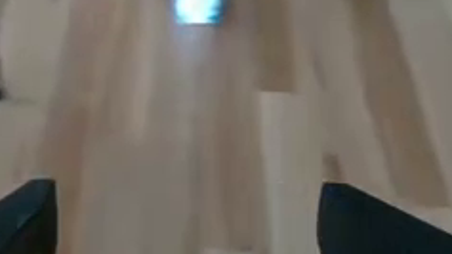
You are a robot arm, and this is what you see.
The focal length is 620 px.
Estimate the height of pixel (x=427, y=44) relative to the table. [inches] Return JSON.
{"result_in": 0.0}
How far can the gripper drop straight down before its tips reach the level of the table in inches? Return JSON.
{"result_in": 11.0}
